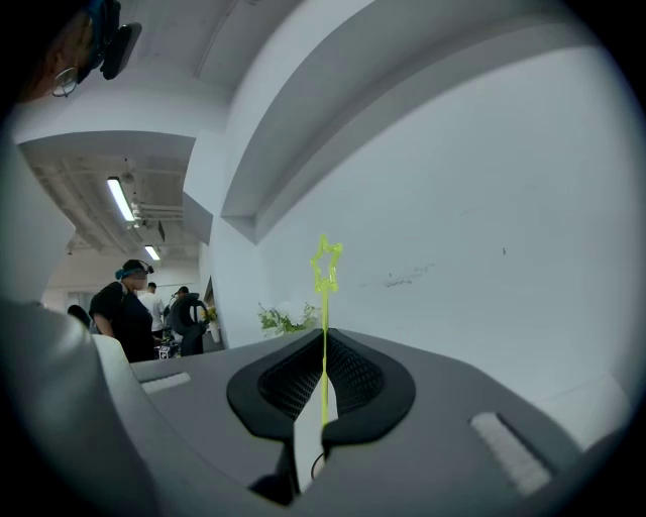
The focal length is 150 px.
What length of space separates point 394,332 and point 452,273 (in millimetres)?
148

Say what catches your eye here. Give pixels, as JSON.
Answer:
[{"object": "thin yellow star stick", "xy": [325, 304]}]

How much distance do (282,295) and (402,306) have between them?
40.7cm

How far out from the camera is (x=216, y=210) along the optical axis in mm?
615

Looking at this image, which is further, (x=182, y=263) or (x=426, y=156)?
(x=182, y=263)

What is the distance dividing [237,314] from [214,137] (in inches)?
41.72

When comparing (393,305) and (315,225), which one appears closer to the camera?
(393,305)

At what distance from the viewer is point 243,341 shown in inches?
20.26

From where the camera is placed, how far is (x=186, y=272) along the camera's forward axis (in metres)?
3.82

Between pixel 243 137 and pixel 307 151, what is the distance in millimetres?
213

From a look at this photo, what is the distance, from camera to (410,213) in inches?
9.20

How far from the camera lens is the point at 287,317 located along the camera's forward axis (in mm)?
346

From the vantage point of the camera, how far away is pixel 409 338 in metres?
0.23

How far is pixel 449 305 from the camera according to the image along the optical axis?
0.19 metres

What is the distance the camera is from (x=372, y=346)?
0.07 meters

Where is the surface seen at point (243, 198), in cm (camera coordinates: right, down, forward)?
(-32.8, -22.7, 55.9)

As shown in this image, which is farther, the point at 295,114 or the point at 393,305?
the point at 295,114

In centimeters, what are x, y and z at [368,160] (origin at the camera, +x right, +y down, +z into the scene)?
(9.3, -19.6, 28.2)
